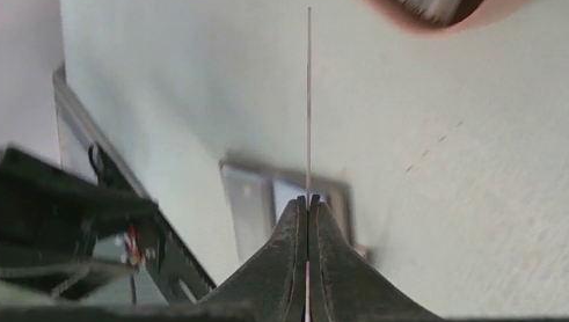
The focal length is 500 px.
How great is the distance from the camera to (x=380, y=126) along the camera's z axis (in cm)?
30.0

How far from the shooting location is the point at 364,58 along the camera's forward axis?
0.973 feet

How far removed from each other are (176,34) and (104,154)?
0.305 metres

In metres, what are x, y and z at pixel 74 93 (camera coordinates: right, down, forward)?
(-0.323, -0.105, 0.789)

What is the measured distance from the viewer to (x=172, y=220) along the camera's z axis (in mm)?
606

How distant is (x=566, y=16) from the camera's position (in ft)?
0.660

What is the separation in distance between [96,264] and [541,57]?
0.326 metres

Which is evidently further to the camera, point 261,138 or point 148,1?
point 148,1

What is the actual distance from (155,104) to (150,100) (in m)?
0.013

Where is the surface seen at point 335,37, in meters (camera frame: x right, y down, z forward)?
(0.032, -0.078, 0.312)

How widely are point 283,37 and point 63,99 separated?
1.998 feet

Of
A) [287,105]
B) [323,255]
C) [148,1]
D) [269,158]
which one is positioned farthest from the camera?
[148,1]

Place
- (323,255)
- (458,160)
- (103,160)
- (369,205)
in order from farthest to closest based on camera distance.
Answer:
(103,160), (369,205), (458,160), (323,255)

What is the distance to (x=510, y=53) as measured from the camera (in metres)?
0.224

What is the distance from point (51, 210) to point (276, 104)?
0.665 ft

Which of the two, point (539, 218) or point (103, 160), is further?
point (103, 160)

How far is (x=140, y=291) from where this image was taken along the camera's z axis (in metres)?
0.755

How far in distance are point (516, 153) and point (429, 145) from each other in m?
0.051

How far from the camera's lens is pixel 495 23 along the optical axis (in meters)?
0.226

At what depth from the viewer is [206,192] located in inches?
20.08

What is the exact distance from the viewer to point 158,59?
525mm

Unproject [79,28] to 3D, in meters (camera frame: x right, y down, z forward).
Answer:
(-0.279, -0.181, 0.693)

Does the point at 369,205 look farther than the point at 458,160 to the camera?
Yes
